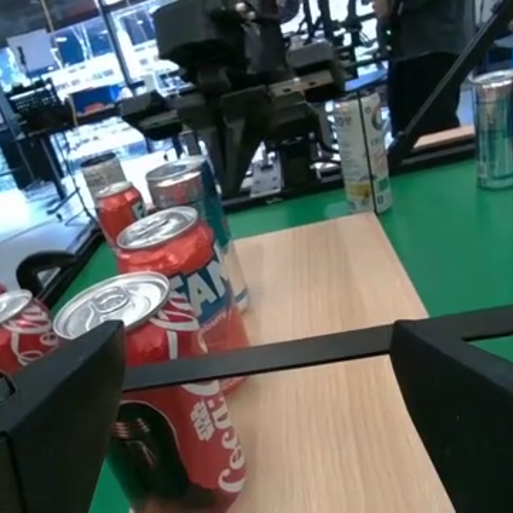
Query: If this photo were printed on thin paper and viewed from the back against a light, which side would the soda can near x=166, y=244 be on, right or left?
(A) left
(B) right
Result: B
Query: If you kept only the pixel columns with index below width / 2, would the soda can near x=166, y=244 still be visible?
(A) yes
(B) no
Result: A
Query: To remove the red Coca-Cola can near x=175, y=455 from the shot by discarding one half, right or left, which half goes?
(A) right
(B) left
Result: B
Query: Sweeping upward from the bottom border of the picture, would the soda can near x=166, y=244 be reached after the red Coca-Cola can near x=175, y=455?
(A) yes
(B) no
Result: A
